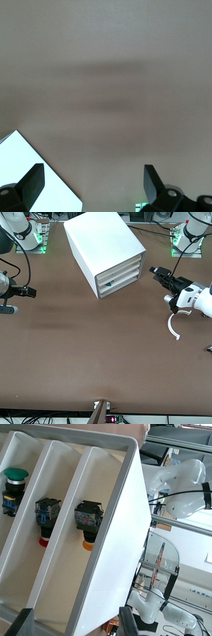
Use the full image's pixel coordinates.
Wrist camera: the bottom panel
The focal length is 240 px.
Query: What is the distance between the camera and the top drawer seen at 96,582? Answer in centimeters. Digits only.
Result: 31.4
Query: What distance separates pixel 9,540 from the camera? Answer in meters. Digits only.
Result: 0.338
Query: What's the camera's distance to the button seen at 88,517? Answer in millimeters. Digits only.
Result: 352
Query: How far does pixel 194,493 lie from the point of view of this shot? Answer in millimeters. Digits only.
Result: 837
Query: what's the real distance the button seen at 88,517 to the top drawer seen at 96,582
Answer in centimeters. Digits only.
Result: 9.6
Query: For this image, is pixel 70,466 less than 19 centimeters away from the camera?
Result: No.
